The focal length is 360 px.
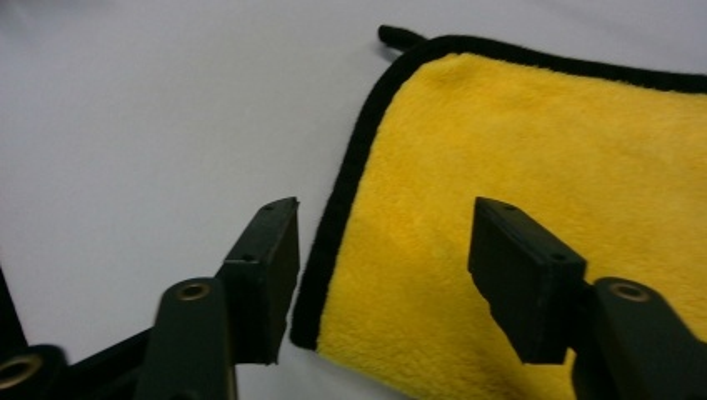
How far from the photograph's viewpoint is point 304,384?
12.5 cm

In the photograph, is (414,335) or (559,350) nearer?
(559,350)

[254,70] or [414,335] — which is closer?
[414,335]

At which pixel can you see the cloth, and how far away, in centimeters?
(542, 150), 15.5 centimeters

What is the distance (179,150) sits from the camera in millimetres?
183

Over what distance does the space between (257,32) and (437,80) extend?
0.123 m

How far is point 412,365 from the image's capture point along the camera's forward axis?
0.391ft

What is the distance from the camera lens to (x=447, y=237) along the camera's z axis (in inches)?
5.58

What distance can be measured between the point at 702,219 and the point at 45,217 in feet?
0.913

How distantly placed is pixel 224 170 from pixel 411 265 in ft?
0.323

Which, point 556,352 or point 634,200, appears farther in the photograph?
point 634,200

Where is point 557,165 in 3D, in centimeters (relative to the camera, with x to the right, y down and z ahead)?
(8.5, -1.4, 15.0)

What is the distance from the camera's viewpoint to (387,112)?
175 mm

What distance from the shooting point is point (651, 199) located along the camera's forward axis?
0.456 feet

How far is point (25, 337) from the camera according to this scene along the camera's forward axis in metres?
0.143

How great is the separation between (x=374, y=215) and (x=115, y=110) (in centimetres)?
16.4

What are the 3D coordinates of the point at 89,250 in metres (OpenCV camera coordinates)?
(-0.116, 0.023, 0.158)

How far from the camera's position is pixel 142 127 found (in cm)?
19.5
